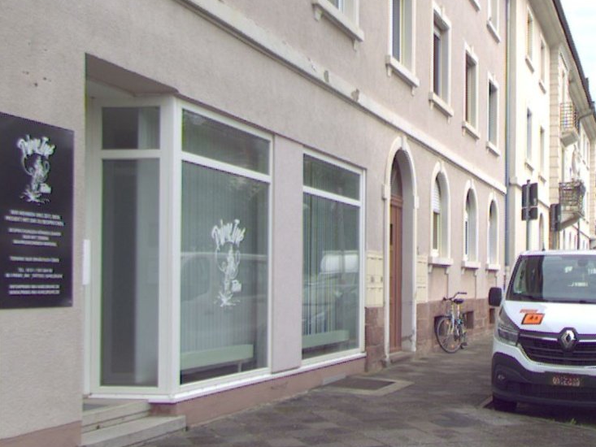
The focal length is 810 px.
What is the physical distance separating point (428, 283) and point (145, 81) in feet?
29.4

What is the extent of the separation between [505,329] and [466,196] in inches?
382

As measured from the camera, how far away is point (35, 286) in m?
5.74

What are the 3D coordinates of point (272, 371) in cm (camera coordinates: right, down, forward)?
(-28, 161, 914)

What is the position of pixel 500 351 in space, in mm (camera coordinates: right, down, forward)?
(2217, 1342, 8613)

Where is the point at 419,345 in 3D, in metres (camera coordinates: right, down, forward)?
(2.22, 2.12, 14.44)

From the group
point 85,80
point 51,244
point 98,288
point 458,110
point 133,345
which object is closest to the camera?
point 51,244

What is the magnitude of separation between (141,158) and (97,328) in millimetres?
1834

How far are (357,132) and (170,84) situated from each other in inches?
184

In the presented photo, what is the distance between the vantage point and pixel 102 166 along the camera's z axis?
8.28 metres

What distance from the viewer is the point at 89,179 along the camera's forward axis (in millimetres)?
7576

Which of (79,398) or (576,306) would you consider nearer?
(79,398)

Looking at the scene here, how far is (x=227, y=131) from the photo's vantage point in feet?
29.8

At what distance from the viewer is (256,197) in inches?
376

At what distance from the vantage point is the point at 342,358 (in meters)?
11.0

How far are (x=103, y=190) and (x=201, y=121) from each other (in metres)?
1.22

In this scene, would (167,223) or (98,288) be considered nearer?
(167,223)

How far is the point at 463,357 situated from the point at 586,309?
18.7ft

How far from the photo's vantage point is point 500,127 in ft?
72.6

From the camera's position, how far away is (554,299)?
29.6ft

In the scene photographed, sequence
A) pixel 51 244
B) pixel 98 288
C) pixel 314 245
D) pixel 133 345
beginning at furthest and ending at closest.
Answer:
pixel 314 245
pixel 98 288
pixel 133 345
pixel 51 244

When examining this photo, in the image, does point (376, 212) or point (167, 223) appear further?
point (376, 212)

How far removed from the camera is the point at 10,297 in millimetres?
5530
